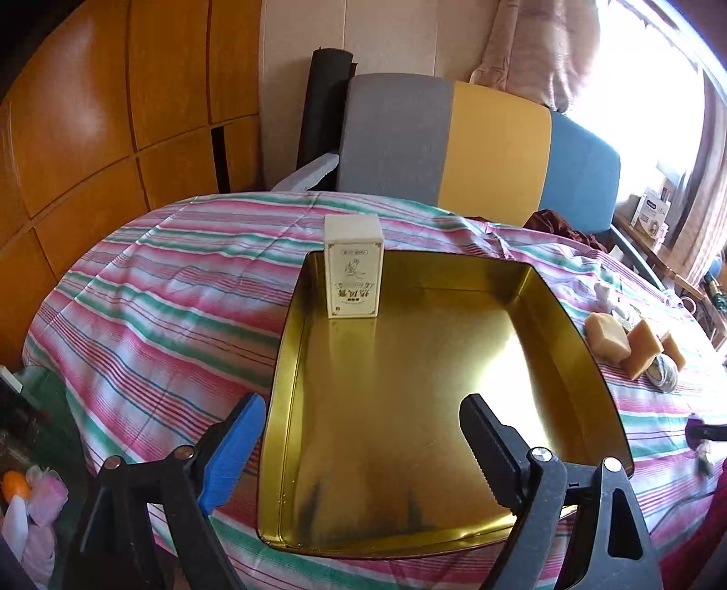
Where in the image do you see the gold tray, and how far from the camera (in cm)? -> column 568, row 327, 23.1 centimeters
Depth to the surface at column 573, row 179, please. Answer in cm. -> Around 71.5 centimeters.
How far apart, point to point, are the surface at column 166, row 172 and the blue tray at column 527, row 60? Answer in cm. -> Not found.
